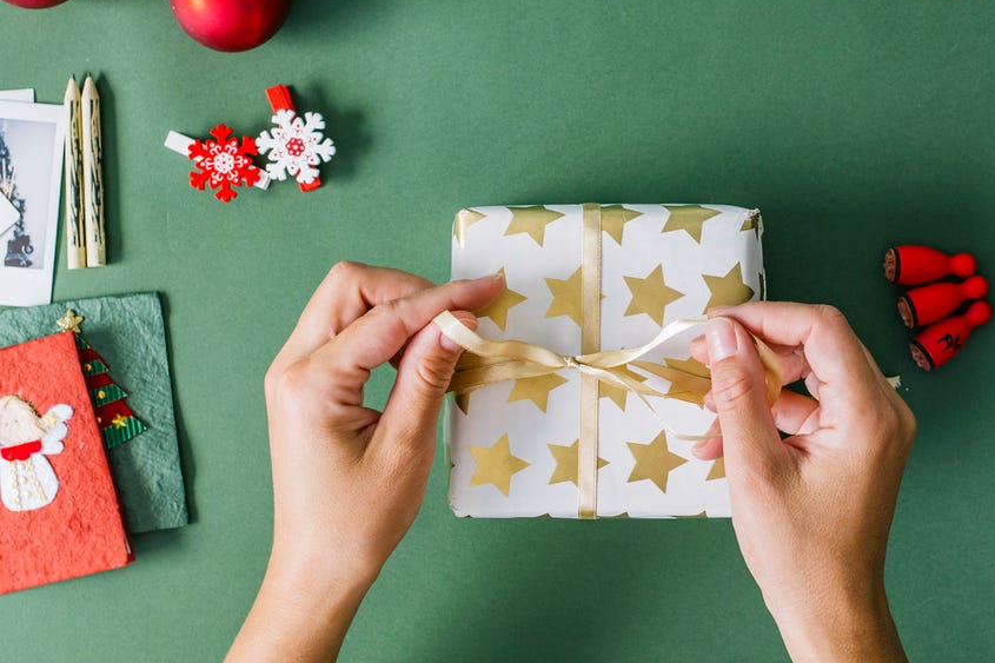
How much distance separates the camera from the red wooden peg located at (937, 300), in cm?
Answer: 70.4
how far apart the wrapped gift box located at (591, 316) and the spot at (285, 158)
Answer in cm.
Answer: 19.4
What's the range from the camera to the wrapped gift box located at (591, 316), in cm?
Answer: 64.1
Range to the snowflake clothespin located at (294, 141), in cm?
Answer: 72.5
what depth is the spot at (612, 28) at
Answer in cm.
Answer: 73.4
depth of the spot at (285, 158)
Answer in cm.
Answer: 72.6
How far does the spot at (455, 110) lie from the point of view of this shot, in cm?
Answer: 73.5
